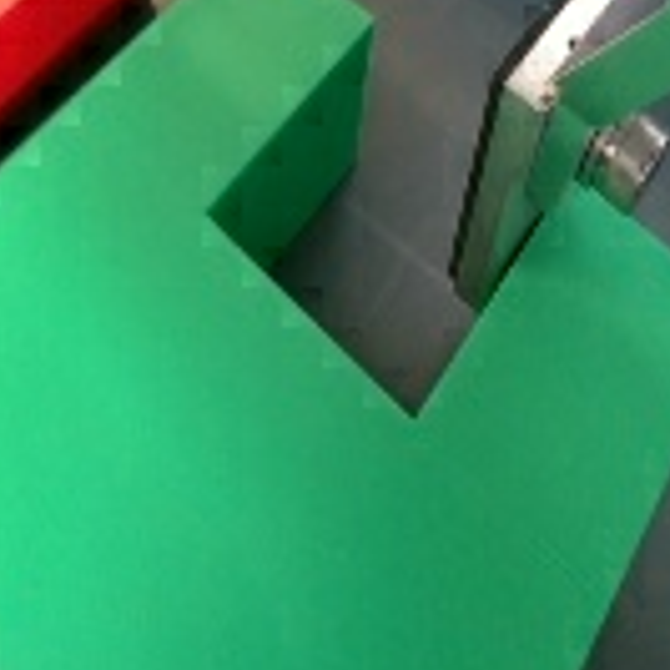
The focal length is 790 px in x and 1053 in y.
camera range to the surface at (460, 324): 6.0 inches.
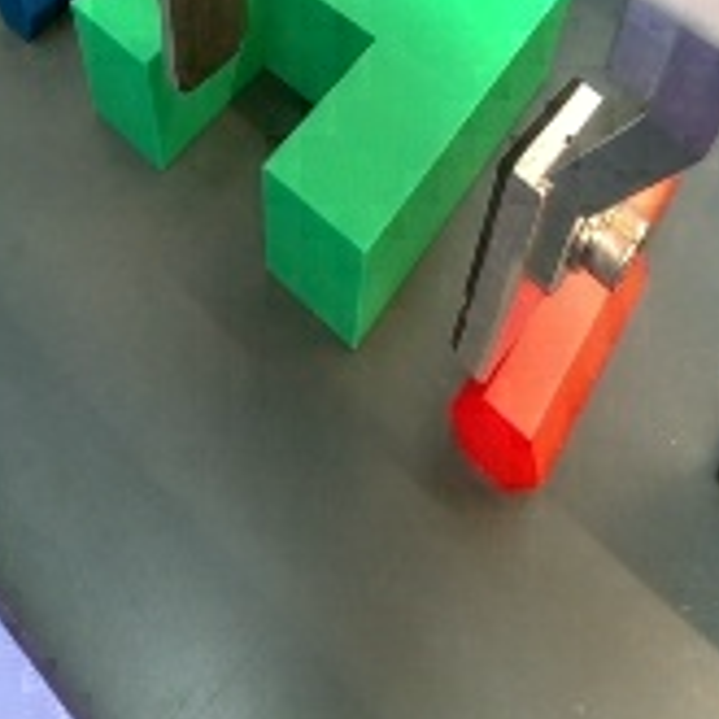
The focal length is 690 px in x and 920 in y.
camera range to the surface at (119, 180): 7.4 inches.
